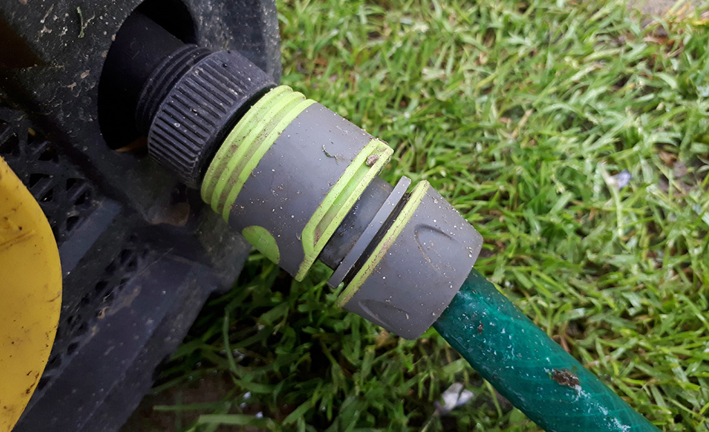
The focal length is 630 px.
To grasp the quick-connect coupling near (x=291, y=176), what opening width is needed? I need it in mm.
Answer:
36 millimetres
Please, the length of the black plastic nut near (x=203, y=112)? I need it in mm.
Answer:
32 millimetres
Give the depth of the green rubber ring near (x=342, y=200) relative to the camera. I need it in mm.
Answer:
142 millimetres
